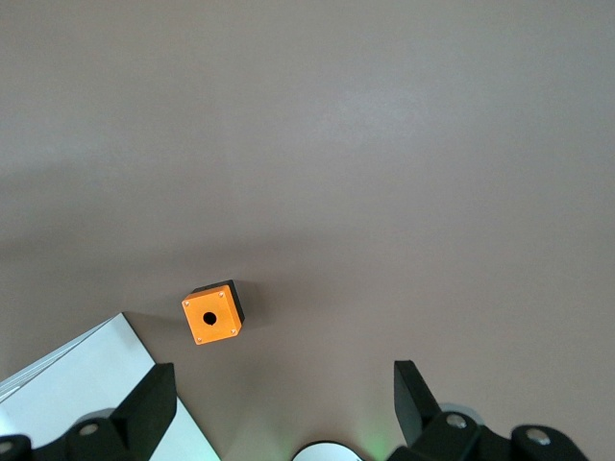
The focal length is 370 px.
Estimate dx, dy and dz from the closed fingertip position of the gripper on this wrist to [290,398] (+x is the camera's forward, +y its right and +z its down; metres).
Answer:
(0.520, -0.024, 0.247)

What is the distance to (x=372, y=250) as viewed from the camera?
0.63 m

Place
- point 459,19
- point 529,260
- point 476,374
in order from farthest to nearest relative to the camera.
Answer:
point 476,374 > point 529,260 > point 459,19

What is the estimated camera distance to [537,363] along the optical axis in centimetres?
65.9

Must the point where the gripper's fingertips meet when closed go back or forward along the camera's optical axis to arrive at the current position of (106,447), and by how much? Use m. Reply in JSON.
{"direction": "back", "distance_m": 0.068}

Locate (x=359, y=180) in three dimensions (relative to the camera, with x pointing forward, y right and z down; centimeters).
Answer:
(60.8, 8.2, -8.5)

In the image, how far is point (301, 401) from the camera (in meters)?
0.69

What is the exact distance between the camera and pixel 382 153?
60.0cm

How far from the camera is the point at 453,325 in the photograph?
0.65 m

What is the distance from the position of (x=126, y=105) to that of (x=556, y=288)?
2.566 feet

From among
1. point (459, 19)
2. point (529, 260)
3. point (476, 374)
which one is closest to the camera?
point (459, 19)

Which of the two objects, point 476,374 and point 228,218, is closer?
point 228,218

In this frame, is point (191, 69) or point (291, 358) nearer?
point (191, 69)

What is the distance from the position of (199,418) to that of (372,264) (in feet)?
1.43

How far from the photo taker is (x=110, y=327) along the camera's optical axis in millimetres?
605

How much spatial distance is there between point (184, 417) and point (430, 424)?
68.3 cm

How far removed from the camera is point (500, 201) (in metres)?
0.61

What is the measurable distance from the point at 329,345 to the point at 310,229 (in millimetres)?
213

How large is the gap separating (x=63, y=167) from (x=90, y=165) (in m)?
0.05

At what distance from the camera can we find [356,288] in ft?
2.11

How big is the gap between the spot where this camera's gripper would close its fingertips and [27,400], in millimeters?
417

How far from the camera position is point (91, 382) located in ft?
1.67

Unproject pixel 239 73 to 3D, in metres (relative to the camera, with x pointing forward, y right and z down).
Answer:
(0.583, -0.110, -0.250)

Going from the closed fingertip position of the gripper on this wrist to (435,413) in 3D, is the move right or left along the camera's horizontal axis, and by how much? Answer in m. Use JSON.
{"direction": "right", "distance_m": 0.050}

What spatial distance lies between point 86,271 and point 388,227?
1.737 ft

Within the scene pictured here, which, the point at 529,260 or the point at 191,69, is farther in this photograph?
the point at 529,260

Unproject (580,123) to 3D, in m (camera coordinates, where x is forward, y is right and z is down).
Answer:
(0.582, 0.429, -0.172)
